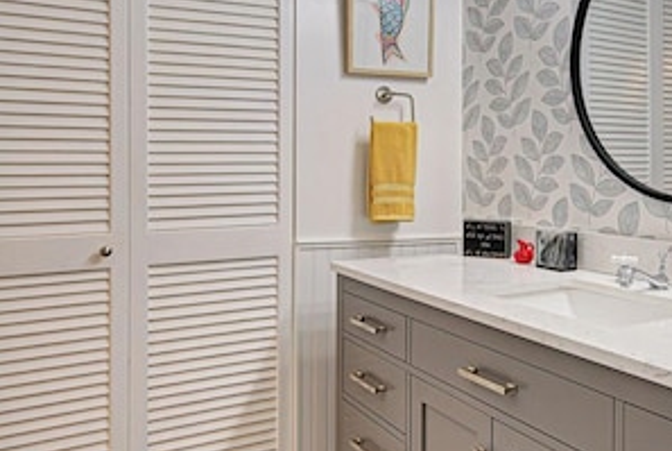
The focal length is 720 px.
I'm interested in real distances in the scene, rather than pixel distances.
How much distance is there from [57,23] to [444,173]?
1.31 meters

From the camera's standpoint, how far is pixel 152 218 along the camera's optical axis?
7.12 feet

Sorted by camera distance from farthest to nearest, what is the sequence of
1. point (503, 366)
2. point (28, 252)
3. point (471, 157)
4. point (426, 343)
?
point (471, 157)
point (28, 252)
point (426, 343)
point (503, 366)

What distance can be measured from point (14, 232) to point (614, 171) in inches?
64.5

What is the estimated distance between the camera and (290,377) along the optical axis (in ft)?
7.86

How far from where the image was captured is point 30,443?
2097 mm

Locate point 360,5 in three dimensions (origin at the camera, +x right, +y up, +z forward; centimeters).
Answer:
(9, 73, 234)

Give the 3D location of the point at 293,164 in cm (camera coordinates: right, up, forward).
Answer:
(-13, 20, 233)

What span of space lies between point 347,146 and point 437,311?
34.5 inches

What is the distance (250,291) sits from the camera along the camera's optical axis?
2.31 m

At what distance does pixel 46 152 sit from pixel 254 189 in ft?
1.92

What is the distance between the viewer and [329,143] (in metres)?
2.37

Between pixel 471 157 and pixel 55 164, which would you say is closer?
pixel 55 164

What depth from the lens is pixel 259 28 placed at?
2253 millimetres

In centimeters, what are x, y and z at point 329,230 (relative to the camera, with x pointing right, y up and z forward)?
(-1, -1, 239)

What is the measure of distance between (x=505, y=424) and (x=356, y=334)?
27.6 inches

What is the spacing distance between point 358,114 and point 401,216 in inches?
14.6

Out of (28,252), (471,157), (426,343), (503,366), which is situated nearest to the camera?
(503,366)

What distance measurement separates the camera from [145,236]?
2162 mm

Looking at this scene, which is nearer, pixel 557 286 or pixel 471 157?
pixel 557 286

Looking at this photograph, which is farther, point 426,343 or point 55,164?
point 55,164

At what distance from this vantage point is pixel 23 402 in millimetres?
2082

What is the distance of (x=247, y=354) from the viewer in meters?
2.33
